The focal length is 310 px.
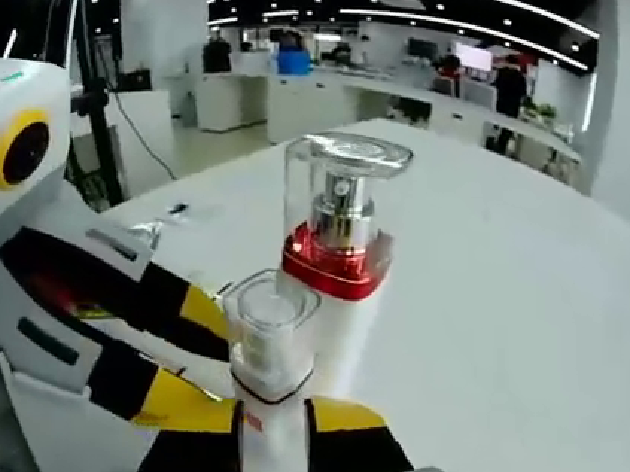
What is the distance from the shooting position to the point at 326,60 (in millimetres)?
4762

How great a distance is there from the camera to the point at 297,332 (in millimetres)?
98

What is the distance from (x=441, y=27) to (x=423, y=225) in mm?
5324

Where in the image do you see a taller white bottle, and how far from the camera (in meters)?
(338, 244), 0.108 meters

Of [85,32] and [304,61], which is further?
[304,61]

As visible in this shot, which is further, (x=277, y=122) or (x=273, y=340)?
(x=277, y=122)

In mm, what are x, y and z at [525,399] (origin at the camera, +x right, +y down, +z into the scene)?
(179, 127, 191)

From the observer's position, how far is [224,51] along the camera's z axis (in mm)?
3060

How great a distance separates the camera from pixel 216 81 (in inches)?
122.91

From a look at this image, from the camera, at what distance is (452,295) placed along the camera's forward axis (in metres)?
0.295

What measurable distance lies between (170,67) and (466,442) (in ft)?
14.546

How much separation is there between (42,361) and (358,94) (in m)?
2.942

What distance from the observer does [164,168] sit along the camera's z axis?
197.7 centimetres

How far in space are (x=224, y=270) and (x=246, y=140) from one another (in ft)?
10.191

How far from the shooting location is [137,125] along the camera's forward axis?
1.702 metres

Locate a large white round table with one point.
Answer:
(538, 358)

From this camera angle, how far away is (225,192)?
44.9 centimetres

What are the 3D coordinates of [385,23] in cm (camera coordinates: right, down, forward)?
(129.0, -358.6, 433.3)

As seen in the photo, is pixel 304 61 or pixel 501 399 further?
pixel 304 61
